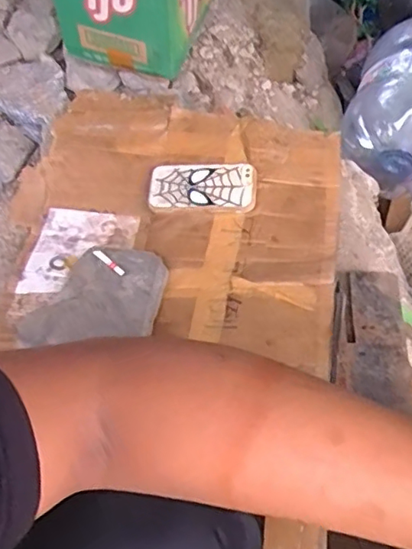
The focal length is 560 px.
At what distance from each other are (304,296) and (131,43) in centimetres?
53.0

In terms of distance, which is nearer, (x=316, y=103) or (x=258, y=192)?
(x=258, y=192)

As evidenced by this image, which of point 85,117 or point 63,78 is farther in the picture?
point 63,78

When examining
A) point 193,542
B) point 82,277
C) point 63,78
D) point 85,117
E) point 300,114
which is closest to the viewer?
point 193,542

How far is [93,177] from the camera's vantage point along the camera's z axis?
2.898 feet

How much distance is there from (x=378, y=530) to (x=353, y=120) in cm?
91.2

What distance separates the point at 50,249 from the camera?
84.5 cm

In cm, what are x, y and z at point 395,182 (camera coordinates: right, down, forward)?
(38.3, -18.5, 109.9)

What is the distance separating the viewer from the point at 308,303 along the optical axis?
2.346ft

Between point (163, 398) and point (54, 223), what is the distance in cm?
63.6

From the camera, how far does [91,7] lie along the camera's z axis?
902 millimetres

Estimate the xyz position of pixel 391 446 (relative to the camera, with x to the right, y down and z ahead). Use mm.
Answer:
(85, 78, 255)

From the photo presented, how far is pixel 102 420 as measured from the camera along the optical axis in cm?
27.9

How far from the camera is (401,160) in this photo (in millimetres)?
990

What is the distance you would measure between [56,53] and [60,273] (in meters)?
0.51

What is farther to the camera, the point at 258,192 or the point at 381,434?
the point at 258,192

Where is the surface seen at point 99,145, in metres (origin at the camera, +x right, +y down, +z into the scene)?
(-0.170, -0.208, 0.896)

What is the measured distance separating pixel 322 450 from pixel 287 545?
37.0 cm

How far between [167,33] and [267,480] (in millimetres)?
827

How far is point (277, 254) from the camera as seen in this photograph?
0.79 meters

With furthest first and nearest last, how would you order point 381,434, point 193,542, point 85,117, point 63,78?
point 63,78 → point 85,117 → point 193,542 → point 381,434

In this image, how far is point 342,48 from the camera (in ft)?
4.45

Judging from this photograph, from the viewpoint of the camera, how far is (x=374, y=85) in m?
1.02
